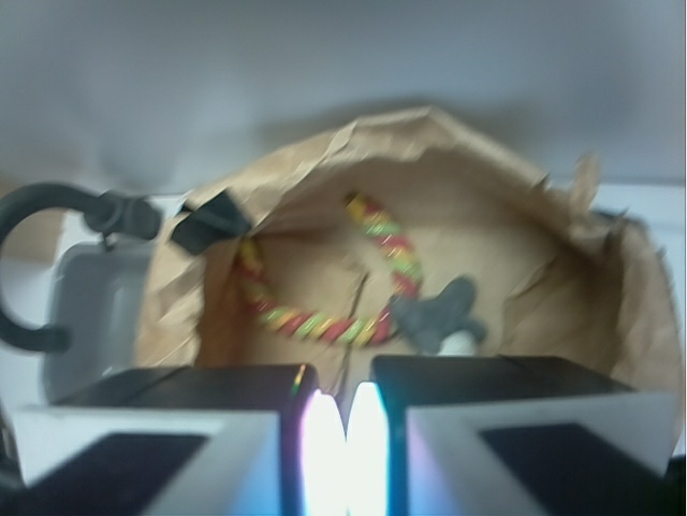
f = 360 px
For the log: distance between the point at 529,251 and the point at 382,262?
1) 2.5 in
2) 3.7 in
2) 3.7 in
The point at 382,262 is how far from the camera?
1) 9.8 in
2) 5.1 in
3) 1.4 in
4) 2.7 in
1) 9.8 in
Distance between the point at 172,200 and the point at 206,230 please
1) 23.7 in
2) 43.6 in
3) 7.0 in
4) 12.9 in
3) 7.0 in
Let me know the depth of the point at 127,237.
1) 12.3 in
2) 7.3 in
1) 12.3 in
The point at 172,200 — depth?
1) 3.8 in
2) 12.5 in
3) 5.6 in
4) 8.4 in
2) 12.5 in
